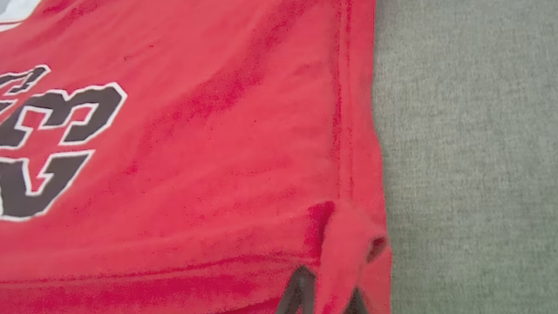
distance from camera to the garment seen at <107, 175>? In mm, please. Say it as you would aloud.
Two hundred eleven millimetres

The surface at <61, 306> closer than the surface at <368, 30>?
Yes

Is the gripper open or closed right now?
Closed, pinching the fabric

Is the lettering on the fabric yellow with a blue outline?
No, the lettering is black with a white outline.

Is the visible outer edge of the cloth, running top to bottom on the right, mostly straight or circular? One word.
Straight

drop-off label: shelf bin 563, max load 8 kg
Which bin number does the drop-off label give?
Bin 563

